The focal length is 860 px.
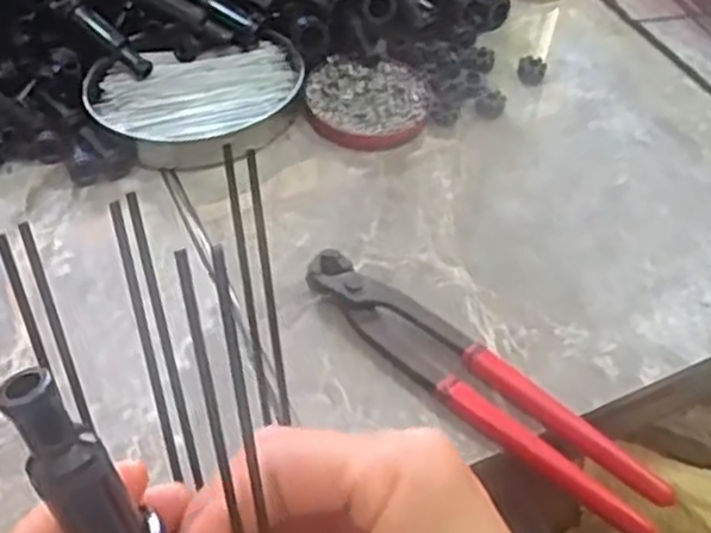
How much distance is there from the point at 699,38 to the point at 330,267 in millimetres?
352

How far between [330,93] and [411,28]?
9.2 centimetres

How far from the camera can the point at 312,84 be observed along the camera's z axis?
0.548 m

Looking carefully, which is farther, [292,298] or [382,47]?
[382,47]

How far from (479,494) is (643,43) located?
19.01 inches

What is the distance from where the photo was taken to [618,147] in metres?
0.551

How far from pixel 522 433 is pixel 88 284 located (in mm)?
233

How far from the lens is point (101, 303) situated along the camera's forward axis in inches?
17.59

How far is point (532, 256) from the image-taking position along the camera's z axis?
490mm

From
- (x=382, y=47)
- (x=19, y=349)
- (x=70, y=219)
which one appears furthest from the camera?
(x=382, y=47)

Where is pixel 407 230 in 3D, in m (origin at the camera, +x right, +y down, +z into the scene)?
(0.030, -0.021, 0.493)

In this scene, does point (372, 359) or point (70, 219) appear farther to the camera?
point (70, 219)

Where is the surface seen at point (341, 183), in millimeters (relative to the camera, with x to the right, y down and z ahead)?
(-9, -50, 511)

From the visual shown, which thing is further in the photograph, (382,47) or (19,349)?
(382,47)

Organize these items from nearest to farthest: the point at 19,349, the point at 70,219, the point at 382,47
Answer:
the point at 19,349, the point at 70,219, the point at 382,47

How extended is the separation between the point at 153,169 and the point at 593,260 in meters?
0.261

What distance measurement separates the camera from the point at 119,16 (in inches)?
21.41

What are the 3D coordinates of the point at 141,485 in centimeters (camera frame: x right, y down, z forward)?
(-6.0, 6.1, 24.4)

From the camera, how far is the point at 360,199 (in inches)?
19.88

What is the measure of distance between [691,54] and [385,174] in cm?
26.3

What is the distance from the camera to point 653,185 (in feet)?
1.757

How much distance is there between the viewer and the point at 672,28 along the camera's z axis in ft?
2.073

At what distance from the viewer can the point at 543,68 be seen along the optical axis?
1.912 ft
